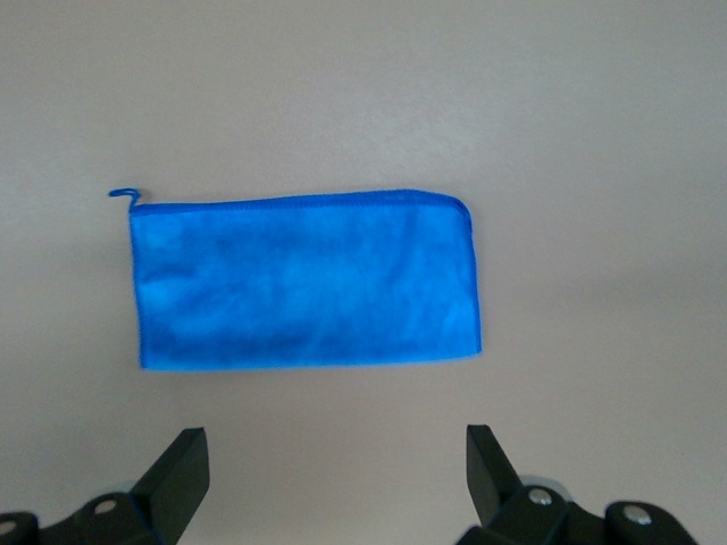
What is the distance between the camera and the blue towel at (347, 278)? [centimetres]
37.4 centimetres
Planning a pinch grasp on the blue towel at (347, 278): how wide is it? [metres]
0.148 metres
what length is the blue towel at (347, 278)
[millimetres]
290 millimetres
